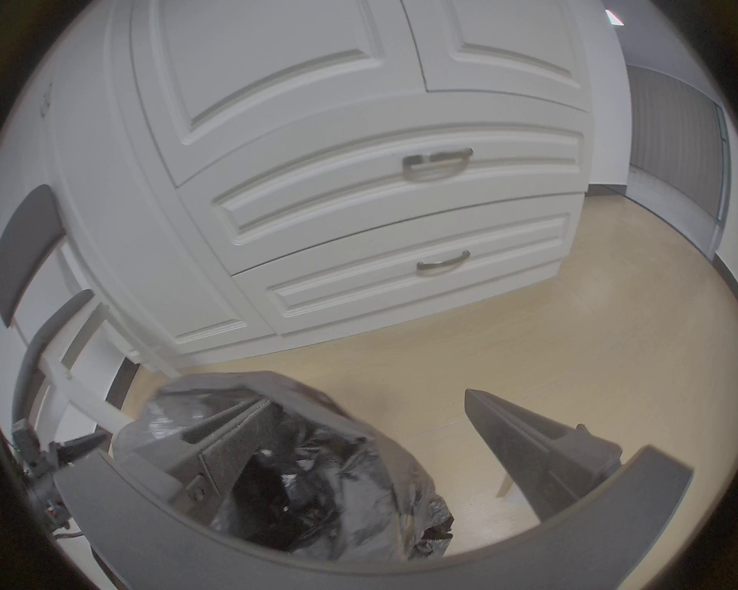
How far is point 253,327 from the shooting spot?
0.426m

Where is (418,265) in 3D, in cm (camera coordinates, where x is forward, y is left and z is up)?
(36.6, -9.4, 5.6)

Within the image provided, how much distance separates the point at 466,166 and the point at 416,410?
42.5 cm

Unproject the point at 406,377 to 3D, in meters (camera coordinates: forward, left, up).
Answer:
(0.389, -0.077, -0.168)

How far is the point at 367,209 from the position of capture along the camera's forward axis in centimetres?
28.9

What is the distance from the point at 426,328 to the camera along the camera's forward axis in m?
0.462

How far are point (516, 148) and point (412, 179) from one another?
0.196 metres

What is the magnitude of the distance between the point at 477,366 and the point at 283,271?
0.419 meters

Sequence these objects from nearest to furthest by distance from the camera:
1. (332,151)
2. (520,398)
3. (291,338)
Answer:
(332,151), (520,398), (291,338)

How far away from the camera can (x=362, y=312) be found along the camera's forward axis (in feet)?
1.423

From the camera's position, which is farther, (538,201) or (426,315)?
(426,315)

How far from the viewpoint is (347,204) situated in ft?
0.924

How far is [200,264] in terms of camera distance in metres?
0.304

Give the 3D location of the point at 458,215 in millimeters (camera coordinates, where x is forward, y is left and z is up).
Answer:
(309, -153, 137)

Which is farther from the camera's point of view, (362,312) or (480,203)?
(362,312)

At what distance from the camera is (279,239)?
0.303 meters

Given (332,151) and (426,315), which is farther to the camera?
(426,315)

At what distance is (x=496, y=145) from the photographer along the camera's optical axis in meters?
0.231

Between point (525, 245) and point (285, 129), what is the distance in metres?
0.499

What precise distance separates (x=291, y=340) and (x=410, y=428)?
13.43 inches

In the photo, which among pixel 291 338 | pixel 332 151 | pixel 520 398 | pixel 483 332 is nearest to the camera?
pixel 332 151

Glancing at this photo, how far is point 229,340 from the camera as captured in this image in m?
0.447

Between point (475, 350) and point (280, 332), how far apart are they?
0.444 metres
